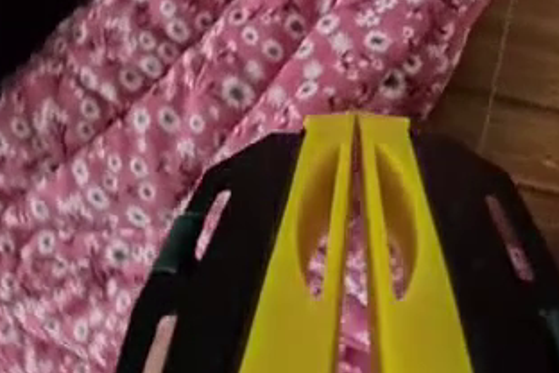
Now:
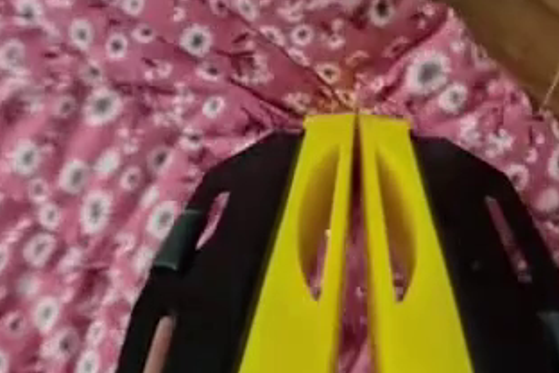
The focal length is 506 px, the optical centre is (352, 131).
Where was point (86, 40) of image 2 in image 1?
hidden
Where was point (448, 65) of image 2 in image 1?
hidden
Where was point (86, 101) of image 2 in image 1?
hidden
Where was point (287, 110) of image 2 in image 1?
hidden
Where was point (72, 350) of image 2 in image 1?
out of view
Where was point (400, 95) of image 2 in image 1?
hidden
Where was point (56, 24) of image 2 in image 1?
hidden
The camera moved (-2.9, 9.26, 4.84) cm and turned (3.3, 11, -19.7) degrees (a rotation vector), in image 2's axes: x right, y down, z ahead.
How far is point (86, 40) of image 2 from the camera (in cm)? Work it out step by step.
Match in image 1: hidden, so can't triangulate
Depth: about 15.8 cm
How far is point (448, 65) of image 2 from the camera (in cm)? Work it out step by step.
Match in image 1: hidden, so can't triangulate
Depth: about 16.5 cm
